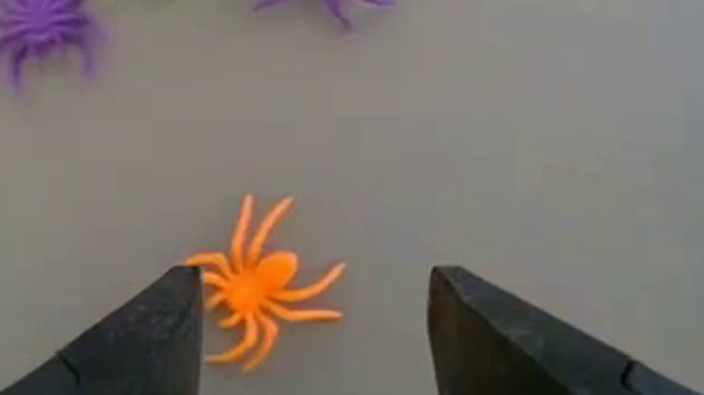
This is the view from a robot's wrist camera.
What's the camera depth reading for the orange spider @ (263, 285)? In metres, please. Roughly 0.146 m.
Say the depth of the surface at (232, 191). In metres, please. Roughly 0.147 m.
Distance, the orange spider @ (263, 285) to the surface at (518, 358)? In metres, please. Roughly 0.077 m.
i need the depth for the surface at (447, 16)
In metres, please. Roughly 0.156 m.
